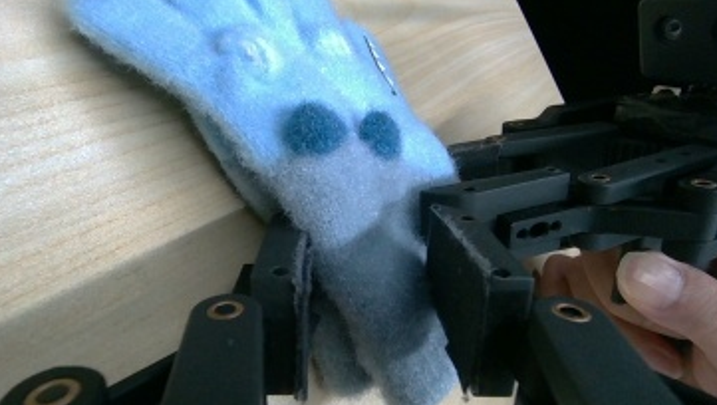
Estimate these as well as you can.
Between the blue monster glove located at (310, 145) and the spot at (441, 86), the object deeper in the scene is the spot at (441, 86).
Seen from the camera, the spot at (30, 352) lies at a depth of 6.6 centimeters.
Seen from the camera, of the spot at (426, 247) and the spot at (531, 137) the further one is the spot at (531, 137).
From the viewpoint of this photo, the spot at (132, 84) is 9.3 centimeters away.
